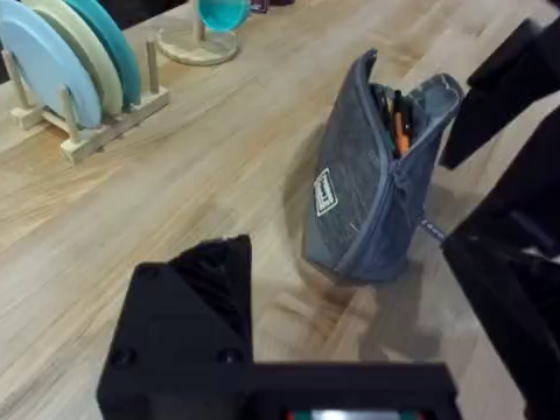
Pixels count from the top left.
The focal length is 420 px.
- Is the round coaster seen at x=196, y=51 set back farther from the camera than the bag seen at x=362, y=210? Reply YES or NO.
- YES
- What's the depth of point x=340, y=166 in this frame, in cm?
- The depth is 33.1 cm.
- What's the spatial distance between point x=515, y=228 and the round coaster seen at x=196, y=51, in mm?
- ~406 mm
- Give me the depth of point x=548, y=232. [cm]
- Somewhere near 22.0 cm.
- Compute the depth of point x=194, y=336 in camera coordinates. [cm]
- I'd say 10.5 cm.
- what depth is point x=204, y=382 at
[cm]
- Maybe 9.2 cm.
